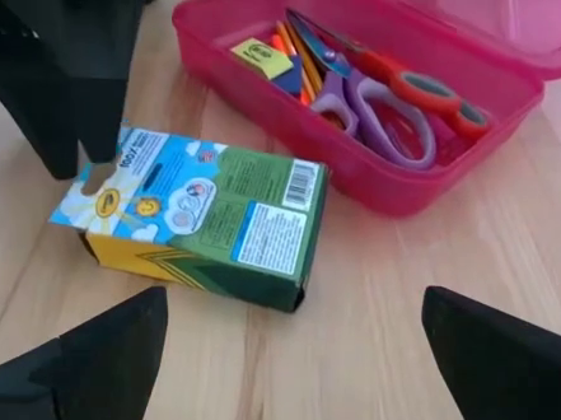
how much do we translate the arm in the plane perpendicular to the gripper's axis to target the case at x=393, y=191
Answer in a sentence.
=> I'd say 0.057 m to the right and 0.002 m up.
